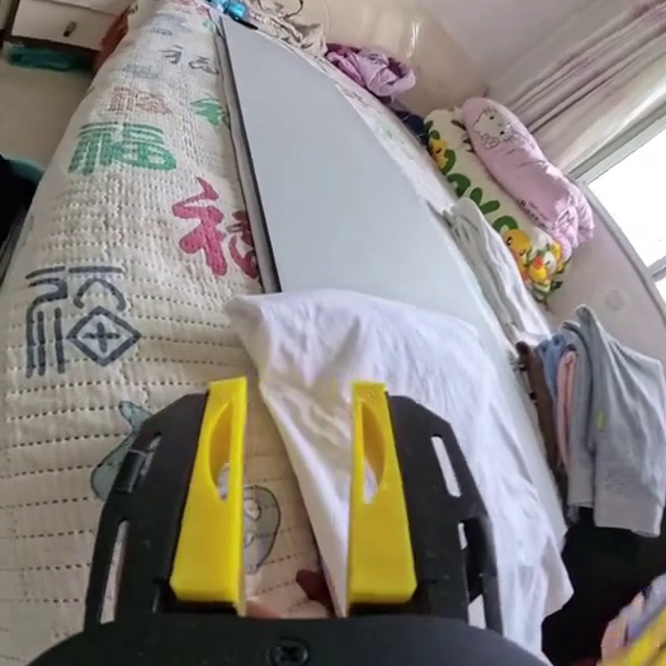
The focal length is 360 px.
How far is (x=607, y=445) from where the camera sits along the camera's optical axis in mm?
543

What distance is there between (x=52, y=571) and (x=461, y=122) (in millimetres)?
2298

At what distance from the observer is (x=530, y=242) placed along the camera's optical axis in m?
1.449

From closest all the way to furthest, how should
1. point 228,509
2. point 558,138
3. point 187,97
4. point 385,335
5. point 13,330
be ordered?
point 228,509, point 13,330, point 385,335, point 187,97, point 558,138

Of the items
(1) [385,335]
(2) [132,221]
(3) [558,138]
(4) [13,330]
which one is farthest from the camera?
(3) [558,138]

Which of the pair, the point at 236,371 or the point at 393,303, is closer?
the point at 236,371

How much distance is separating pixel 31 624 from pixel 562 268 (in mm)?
2248

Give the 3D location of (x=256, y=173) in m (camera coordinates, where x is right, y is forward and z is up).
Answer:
(-0.079, 0.366, 0.176)

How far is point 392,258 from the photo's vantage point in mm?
474

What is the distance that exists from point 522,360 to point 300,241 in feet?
2.020

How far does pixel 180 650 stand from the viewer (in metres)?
0.037

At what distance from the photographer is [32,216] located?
0.699 feet

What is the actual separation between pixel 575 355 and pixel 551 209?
3.370 ft

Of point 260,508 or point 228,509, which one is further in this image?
point 260,508

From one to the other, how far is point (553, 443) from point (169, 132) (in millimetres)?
823

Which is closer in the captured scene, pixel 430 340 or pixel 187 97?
pixel 430 340

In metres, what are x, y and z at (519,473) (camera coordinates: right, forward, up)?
(0.233, 0.384, -0.165)

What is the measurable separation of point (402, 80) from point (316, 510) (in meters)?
2.335

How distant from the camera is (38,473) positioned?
0.122m

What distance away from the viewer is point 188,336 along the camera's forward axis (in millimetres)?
209

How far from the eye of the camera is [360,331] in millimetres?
270

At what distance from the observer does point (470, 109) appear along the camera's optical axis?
1.711 m

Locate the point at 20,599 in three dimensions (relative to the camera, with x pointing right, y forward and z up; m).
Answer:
(-0.137, 0.087, -0.114)
